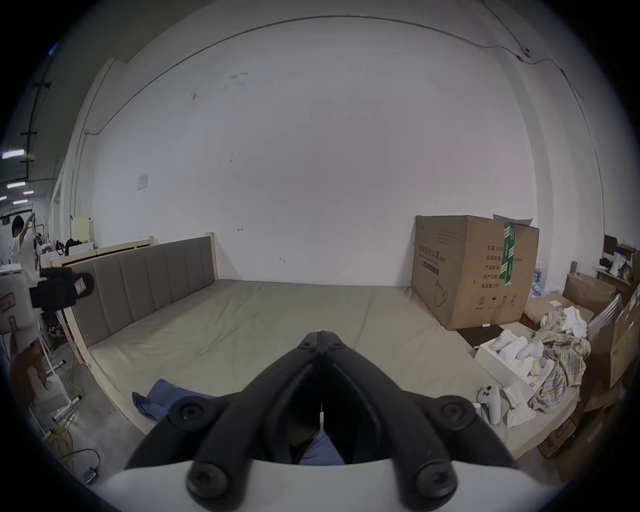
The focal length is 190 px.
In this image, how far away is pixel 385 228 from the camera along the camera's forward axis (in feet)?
3.963

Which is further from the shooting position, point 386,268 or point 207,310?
point 386,268

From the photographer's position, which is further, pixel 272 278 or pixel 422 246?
pixel 272 278

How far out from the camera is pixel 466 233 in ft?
1.939

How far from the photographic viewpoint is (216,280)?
4.497 ft

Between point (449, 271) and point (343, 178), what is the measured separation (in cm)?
85.7

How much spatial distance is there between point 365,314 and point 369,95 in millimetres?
1476

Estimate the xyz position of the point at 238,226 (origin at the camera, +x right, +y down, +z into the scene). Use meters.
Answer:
(-0.613, -0.227, 1.331)

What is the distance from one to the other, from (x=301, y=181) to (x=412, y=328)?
1.099m

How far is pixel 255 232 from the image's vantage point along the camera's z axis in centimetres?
132.5

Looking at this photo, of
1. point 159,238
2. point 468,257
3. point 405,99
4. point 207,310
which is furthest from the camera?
point 159,238

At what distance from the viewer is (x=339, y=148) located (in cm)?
114.6

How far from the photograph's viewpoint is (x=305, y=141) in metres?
1.163

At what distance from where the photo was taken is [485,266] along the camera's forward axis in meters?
0.587

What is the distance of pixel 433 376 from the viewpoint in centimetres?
42.7

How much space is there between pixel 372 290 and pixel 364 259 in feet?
0.729

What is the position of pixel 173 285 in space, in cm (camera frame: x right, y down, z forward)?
(-89.3, 17.6, 92.0)

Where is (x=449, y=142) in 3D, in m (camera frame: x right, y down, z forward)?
(0.946, -0.834, 1.004)

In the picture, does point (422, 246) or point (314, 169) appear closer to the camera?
point (422, 246)

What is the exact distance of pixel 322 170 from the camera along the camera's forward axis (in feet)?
3.905

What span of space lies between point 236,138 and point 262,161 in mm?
337

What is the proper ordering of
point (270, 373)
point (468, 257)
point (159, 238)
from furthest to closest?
point (159, 238) → point (468, 257) → point (270, 373)

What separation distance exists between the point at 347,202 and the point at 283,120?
0.790 m
